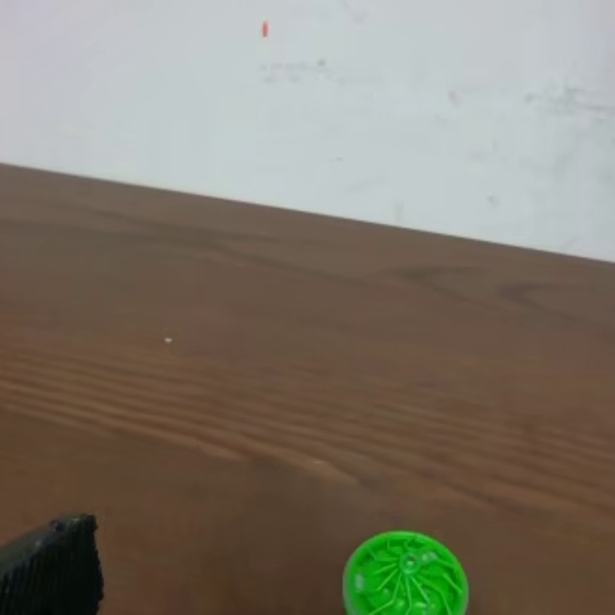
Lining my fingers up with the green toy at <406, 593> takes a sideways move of 11 mm to the right.
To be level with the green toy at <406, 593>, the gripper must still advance 97 mm.
